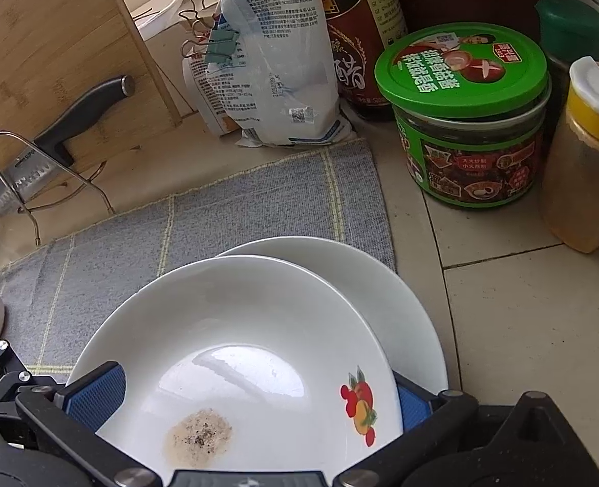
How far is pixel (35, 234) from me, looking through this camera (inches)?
16.8 in
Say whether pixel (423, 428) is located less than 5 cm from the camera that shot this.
no
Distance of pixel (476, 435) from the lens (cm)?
8.1 cm
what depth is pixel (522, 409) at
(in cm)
7.6 cm
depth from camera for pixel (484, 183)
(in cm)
19.6 cm
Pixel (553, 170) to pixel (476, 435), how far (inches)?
6.4 in
